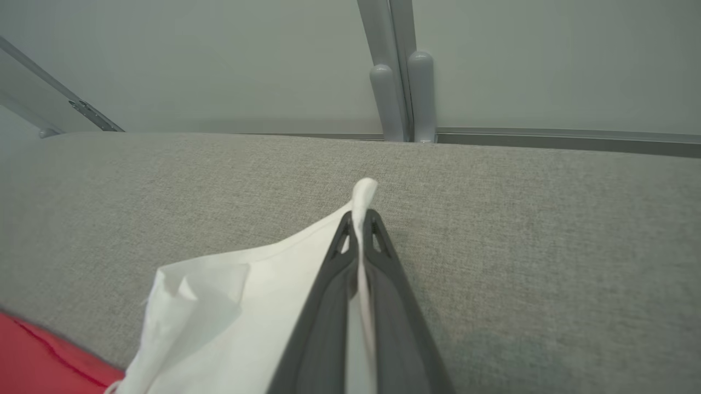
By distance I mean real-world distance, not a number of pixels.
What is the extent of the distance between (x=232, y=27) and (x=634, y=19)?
0.533m

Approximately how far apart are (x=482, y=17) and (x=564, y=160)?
28.6cm

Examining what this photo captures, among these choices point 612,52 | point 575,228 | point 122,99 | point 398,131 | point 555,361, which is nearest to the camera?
point 555,361

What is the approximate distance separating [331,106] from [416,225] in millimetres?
434

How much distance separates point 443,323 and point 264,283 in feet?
0.270

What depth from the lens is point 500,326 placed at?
10.0 cm

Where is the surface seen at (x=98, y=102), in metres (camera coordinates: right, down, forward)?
(-0.749, -0.276, 0.771)

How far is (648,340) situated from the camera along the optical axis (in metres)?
0.086

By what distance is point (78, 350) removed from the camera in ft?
0.444

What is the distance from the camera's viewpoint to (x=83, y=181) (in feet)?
0.779

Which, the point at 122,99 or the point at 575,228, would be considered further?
the point at 122,99

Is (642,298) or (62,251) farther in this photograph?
(62,251)

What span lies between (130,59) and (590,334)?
814mm

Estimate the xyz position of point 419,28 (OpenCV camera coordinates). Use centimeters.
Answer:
(9.3, -22.9, 36.7)

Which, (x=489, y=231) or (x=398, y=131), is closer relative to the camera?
(x=489, y=231)

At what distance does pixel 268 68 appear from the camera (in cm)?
48.3

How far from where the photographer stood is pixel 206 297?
131 mm

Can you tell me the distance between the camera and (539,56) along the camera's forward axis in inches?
13.74

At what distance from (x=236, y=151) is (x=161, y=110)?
0.676 m

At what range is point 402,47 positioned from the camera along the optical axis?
1.299ft

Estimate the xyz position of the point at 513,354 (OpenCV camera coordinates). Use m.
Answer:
(0.057, 0.056, 0.094)

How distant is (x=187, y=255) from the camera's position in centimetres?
15.5

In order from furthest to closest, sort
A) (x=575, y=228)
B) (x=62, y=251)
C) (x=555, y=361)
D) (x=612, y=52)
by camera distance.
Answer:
(x=612, y=52) → (x=62, y=251) → (x=575, y=228) → (x=555, y=361)
